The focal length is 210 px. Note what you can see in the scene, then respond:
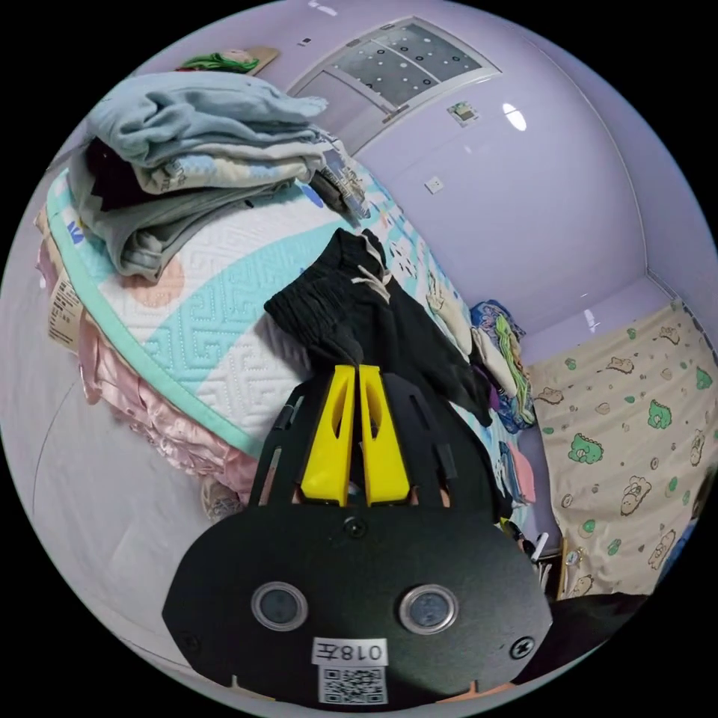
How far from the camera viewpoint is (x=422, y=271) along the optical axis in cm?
104.2

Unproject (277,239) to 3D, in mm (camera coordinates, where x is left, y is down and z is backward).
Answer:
(139, -208, -295)

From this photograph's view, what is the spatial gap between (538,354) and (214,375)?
259.8 cm

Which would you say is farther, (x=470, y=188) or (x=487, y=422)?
(x=470, y=188)

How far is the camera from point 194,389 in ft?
0.56

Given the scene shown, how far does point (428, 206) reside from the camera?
4.775 feet

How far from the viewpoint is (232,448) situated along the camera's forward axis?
0.22 m

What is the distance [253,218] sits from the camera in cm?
26.8

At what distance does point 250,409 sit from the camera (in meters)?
0.21

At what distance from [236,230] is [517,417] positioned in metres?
1.96

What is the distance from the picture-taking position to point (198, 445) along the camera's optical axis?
21.3 cm

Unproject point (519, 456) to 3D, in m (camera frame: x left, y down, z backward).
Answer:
(-1.057, 0.604, -1.093)

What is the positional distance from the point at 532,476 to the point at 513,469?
0.37 metres

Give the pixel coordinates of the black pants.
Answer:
(374, 314)

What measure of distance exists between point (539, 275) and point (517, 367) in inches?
41.56

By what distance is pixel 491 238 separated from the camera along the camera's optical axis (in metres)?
1.49

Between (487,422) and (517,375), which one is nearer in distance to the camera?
(487,422)
